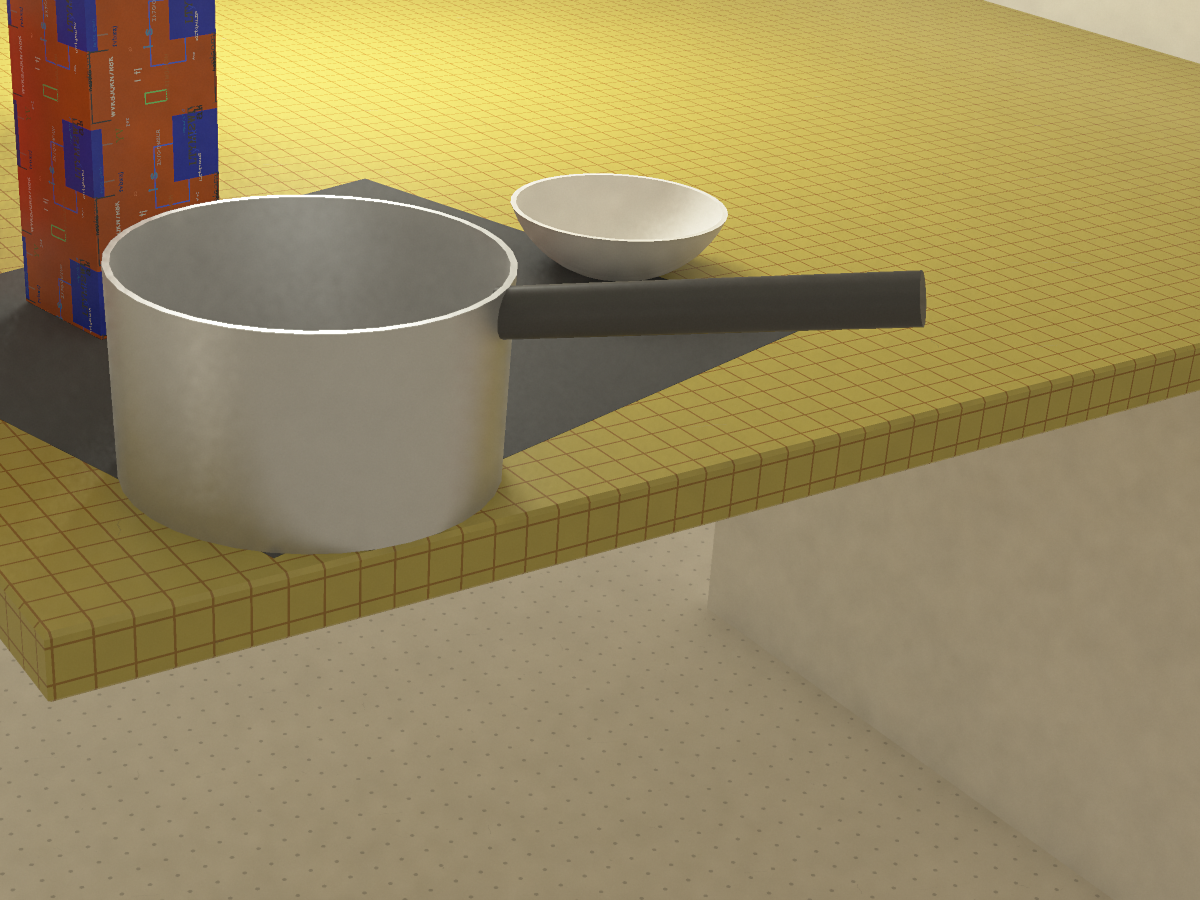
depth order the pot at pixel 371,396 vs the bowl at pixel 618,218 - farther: The bowl
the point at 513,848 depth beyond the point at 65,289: 995 millimetres
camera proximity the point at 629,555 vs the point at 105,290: The point at 105,290
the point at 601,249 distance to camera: 1044 millimetres
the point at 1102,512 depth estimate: 1861 millimetres
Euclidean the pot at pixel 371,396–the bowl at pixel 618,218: 421 millimetres
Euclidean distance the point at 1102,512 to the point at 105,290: 1281 millimetres
